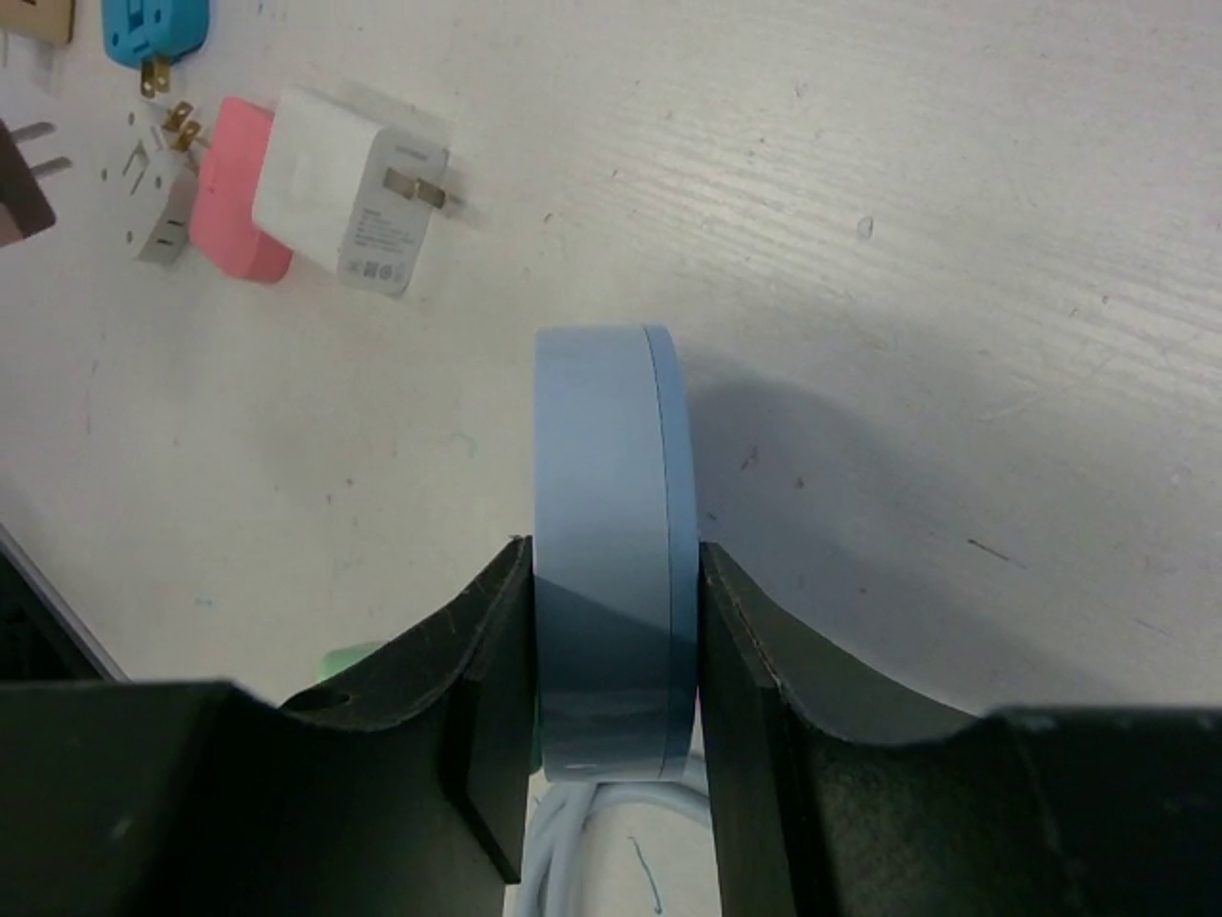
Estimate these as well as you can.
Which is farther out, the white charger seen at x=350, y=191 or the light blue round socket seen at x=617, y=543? the white charger
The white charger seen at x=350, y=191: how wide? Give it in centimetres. 6.2 cm
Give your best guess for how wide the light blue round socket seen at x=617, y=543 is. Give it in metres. 0.027 m
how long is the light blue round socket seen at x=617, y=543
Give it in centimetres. 8.6 cm
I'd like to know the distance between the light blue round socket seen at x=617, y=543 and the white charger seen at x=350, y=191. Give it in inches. 7.0 in
